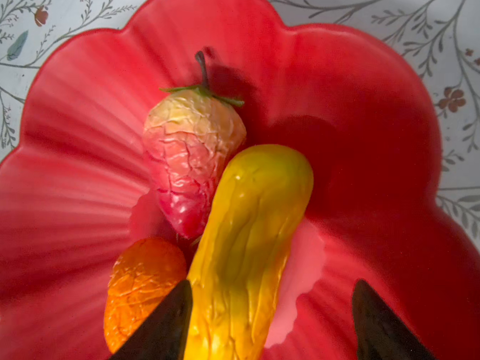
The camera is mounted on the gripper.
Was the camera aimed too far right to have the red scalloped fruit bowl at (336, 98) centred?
no
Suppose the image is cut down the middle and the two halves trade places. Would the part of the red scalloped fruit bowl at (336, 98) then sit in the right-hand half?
no
